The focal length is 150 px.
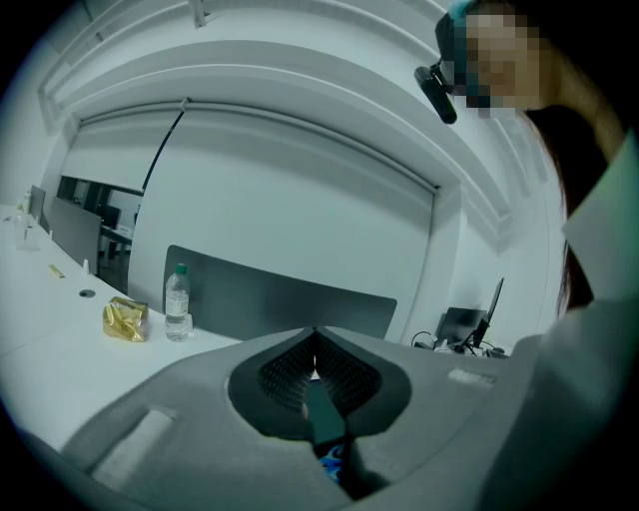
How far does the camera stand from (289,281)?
0.443 m

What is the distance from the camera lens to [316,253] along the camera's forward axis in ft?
2.419

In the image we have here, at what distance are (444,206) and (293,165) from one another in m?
1.012

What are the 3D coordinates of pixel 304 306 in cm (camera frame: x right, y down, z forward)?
(-4.3, 16.7, 45.8)

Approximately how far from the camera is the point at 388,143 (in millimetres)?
693

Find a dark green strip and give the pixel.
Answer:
(320,411)

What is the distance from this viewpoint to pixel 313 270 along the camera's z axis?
73.9cm

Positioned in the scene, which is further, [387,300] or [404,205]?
[404,205]

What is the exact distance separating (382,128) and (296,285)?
2.841ft

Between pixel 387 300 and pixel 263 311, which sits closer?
pixel 263 311

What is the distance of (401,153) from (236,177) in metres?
0.930

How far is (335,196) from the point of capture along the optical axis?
0.746 m

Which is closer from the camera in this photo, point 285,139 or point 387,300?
point 387,300

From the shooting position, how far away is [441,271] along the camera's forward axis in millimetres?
771

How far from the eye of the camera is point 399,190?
2.742 feet

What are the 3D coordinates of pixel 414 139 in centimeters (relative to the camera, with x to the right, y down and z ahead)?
(52.1, -61.7, 60.8)

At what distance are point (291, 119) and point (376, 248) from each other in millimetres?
857

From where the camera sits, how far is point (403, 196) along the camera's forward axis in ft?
2.769
